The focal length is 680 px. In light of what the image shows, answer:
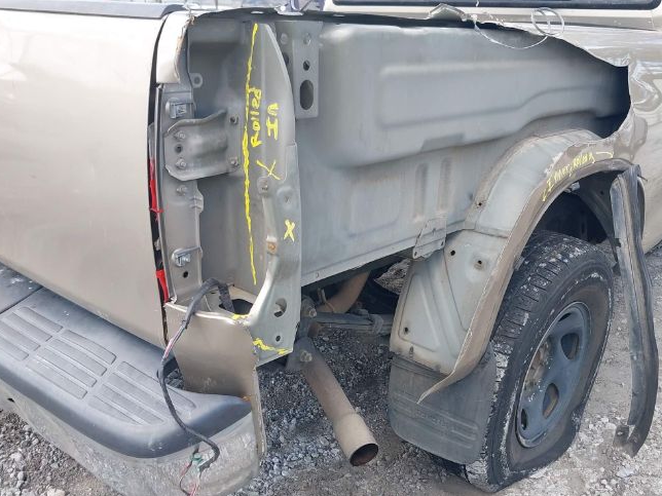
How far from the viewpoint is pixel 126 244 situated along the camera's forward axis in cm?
165

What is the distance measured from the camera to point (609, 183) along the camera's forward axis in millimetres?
2603

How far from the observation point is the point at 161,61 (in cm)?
144

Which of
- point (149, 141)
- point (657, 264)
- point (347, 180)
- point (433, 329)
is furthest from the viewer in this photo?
point (657, 264)

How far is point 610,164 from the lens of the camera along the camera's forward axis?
97.6 inches

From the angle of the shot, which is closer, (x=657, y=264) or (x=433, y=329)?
(x=433, y=329)

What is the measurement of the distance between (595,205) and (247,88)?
172 centimetres

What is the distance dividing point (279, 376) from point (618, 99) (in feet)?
6.48

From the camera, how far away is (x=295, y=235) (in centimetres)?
157

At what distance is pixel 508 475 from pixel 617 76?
1.64m

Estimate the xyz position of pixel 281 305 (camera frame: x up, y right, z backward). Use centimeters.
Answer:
(-14, -12, -161)

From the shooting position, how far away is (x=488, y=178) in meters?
2.20

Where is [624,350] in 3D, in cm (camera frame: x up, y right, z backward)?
(-56, 161, -365)

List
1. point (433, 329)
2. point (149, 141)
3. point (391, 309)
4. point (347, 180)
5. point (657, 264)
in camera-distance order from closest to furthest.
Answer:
point (149, 141) < point (347, 180) < point (433, 329) < point (391, 309) < point (657, 264)

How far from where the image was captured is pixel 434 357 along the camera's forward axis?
6.96ft

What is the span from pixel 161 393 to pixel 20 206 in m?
0.73

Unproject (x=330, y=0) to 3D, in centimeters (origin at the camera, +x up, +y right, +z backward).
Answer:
(163, 0, -445)

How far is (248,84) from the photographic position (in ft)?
4.90

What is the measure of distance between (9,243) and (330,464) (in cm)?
144

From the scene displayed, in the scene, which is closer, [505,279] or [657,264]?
[505,279]

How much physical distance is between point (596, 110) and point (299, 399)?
1.79 metres

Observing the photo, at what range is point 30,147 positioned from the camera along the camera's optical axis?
183 cm

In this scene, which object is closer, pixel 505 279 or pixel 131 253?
pixel 131 253
